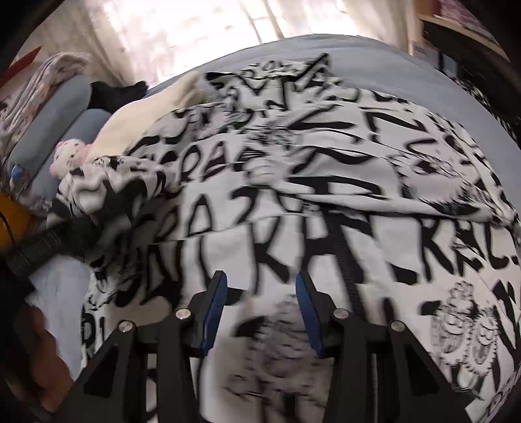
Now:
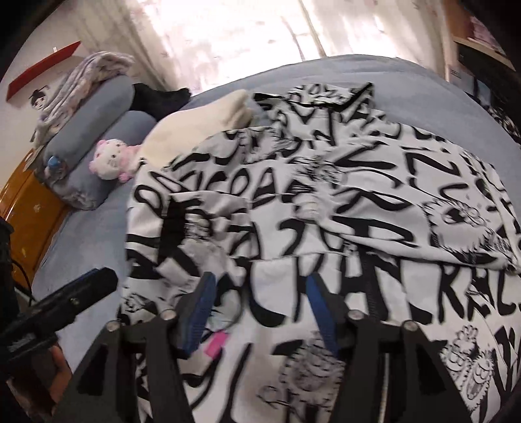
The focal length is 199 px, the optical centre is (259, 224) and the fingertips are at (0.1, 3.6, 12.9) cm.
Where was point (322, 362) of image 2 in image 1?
[292, 341]
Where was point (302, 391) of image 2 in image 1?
[274, 378]
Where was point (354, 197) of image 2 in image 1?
[310, 155]
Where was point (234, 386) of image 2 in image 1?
[199, 379]
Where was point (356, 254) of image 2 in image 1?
[319, 214]
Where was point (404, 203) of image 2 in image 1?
[367, 156]
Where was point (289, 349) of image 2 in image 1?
[251, 329]
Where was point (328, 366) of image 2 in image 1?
[300, 345]
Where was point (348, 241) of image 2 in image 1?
[308, 202]
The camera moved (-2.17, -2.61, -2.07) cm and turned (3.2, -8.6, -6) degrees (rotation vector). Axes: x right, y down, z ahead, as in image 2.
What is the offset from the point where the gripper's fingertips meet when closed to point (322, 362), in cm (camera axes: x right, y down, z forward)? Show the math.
Match in image 1: (292, 341)
Lens distortion: too large to triangulate
Depth by eye ≈ 13.0 cm
Right of the camera ≈ 5.2 cm
Down from the camera ≈ 11.5 cm
Offset = (right, down, depth) - fingertips = (5.2, 11.5, 13.0) - (0.1, 3.6, 12.9) = (5.1, 7.9, 0.1) cm
Between the fingers? no
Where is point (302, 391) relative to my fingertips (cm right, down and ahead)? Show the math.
Match in image 1: (274, 378)
Lens distortion: too large to triangulate
Depth by eye ≈ 11.9 cm
Right of the camera ≈ 3.6 cm
Down from the camera ≈ 14.0 cm
Offset = (right, down, depth) - fingertips = (3.6, 14.0, 11.9) - (0.1, 3.6, 12.9) = (3.5, 10.4, -1.0) cm
Between the fingers? no
